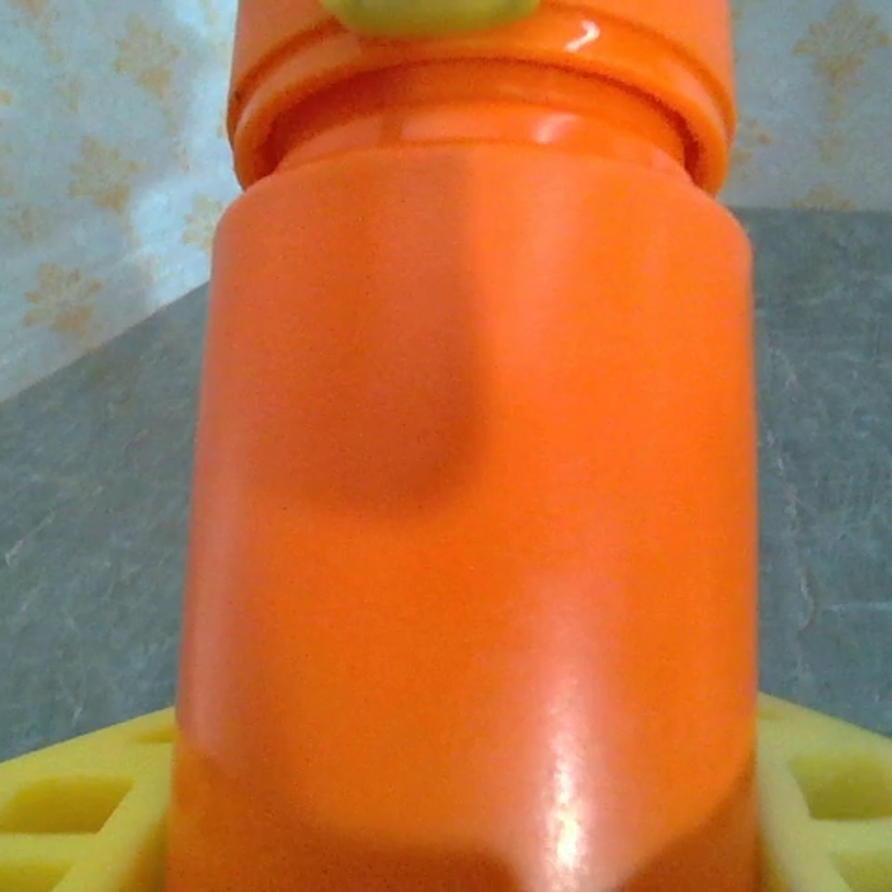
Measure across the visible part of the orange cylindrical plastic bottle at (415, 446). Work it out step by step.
Physical size ≈ 4.7 cm
Edge pixels: (197, 446), (753, 446)
Size in the image = 753 - 197 = 556 px
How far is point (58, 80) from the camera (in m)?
0.471
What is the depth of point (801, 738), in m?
0.070
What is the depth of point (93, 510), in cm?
34.8
